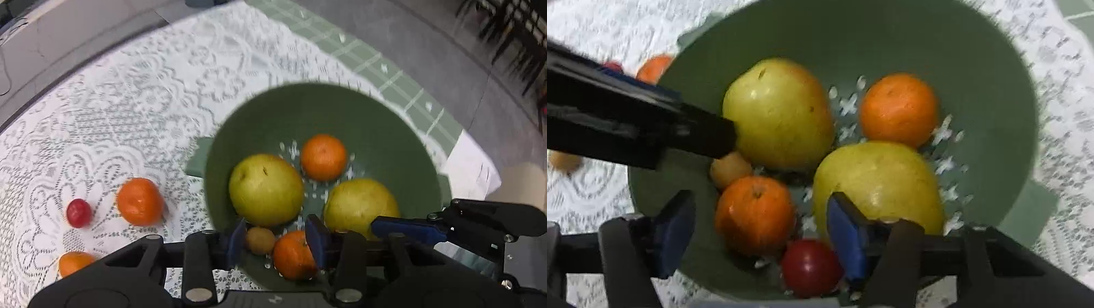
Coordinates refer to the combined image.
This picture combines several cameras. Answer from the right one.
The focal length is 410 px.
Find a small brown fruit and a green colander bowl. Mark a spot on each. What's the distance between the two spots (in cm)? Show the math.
Small brown fruit: pixel (730, 169), depth ≈ 24.0 cm
Green colander bowl: pixel (877, 8), depth ≈ 24.4 cm
Gap in the image plane ≈ 13.4 cm
Depth gap = 24.4 - 24.0 = 0.4 cm
Distance = √(gap in the image plane² + depth gap²) = √(13.4² + 0.4²) = 13.4 cm
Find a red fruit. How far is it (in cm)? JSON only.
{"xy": [810, 268], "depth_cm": 17.9}
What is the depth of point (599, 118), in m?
0.104
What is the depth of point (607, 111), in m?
0.105
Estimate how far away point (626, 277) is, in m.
0.071
